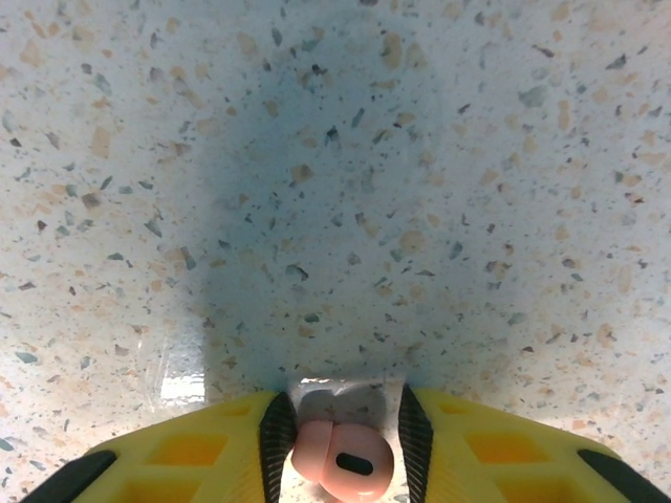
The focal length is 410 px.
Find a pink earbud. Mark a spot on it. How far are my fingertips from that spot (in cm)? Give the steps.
Where the fingertips would meet: pixel (343, 408), depth ≈ 9.3 cm
Pink earbud: pixel (348, 458), depth ≈ 8.8 cm
Forward = object depth - fingertip depth = 8.8 - 9.3 = -0.5 cm
Right of the fingertips ≈ 0.1 cm
Down from the fingertips ≈ 0.9 cm
Straight-line distance = √(forward² + right² + down²) = √((-0.5)² + 0.1² + 0.9²) = 1.0 cm
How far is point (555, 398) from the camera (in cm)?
9.1
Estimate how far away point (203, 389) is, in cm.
9.1
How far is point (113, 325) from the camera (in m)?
0.086
